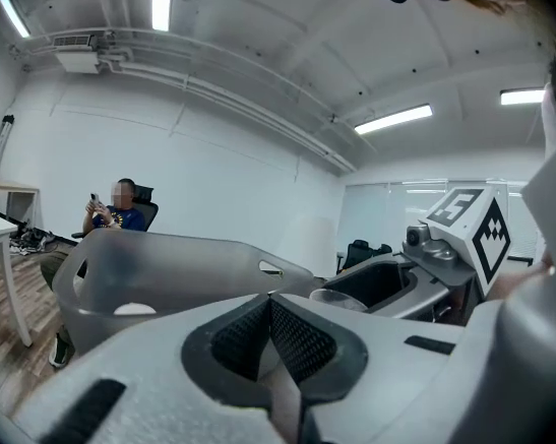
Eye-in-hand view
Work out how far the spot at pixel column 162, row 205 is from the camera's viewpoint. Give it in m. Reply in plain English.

Roughly 1.9 m.

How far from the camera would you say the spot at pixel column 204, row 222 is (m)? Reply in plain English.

The depth is 2.3 m.

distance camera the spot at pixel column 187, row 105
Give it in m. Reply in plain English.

It's about 1.9 m away.

